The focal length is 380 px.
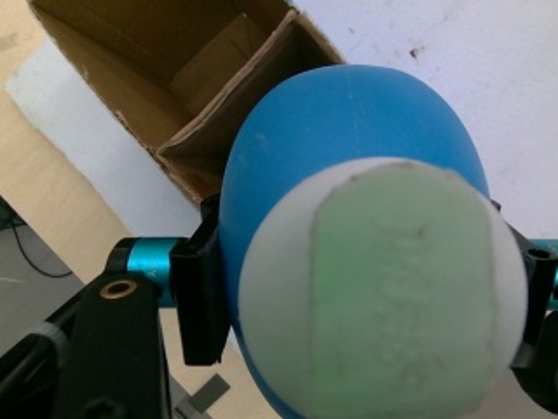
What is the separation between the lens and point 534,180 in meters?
0.314

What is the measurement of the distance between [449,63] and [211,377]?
0.376 meters

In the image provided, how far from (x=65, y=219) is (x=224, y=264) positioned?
0.365 m

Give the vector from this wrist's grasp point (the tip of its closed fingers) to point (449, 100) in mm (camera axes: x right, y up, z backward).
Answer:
(129, 102, -208)

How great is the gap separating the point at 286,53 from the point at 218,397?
34.1 cm

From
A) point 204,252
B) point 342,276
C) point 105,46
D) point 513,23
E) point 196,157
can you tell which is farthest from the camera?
point 513,23

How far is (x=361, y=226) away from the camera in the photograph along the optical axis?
2.20 inches

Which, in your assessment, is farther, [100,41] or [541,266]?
[100,41]

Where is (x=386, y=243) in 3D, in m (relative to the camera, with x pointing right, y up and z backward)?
(0.016, -0.005, -0.055)

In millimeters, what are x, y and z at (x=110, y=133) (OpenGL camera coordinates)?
(-156, 71, -364)

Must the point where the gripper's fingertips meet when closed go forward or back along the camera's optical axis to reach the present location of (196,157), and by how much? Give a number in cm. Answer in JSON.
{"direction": "forward", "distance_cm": 11.9}

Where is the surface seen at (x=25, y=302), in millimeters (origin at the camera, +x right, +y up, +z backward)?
(-699, -258, -1099)

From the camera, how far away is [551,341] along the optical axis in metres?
0.077

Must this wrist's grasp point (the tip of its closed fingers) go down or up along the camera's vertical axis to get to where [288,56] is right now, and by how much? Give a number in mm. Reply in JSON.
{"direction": "up", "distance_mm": 90}

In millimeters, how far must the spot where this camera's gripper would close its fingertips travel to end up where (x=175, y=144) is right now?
111

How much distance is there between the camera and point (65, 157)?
38.9 cm

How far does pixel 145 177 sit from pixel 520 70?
0.348 meters

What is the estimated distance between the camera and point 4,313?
3.645 feet

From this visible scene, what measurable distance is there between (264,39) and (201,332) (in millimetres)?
303

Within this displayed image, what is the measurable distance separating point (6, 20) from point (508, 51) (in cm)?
47.1

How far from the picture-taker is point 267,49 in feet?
0.588

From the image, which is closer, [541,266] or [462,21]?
[541,266]

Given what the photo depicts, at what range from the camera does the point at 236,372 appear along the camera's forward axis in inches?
15.21

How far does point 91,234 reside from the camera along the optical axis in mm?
393

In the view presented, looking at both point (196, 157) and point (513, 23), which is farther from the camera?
point (513, 23)

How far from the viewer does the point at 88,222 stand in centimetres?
39.2

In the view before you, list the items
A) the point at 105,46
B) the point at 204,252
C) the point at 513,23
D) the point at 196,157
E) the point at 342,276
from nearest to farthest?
the point at 342,276 → the point at 204,252 → the point at 196,157 → the point at 105,46 → the point at 513,23
